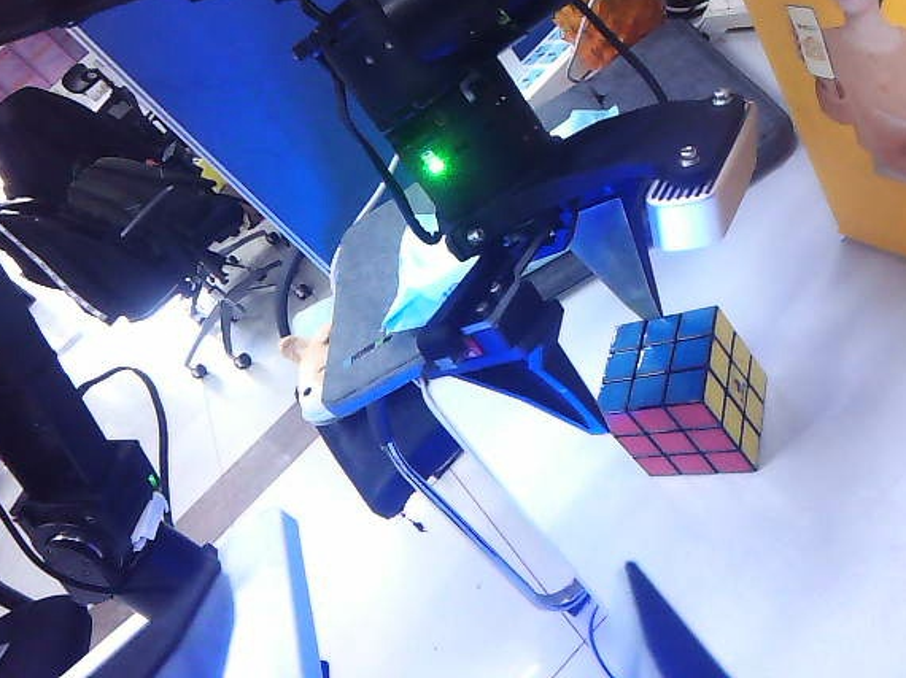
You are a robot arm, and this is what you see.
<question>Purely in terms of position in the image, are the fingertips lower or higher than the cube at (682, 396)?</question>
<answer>lower</answer>
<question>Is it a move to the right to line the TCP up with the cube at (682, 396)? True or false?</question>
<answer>true</answer>
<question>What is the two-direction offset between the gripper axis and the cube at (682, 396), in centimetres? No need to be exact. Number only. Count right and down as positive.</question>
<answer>(9, 13)</answer>
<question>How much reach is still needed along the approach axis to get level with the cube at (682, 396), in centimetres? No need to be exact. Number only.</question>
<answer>19</answer>
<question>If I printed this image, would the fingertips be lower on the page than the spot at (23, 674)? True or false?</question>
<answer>false</answer>
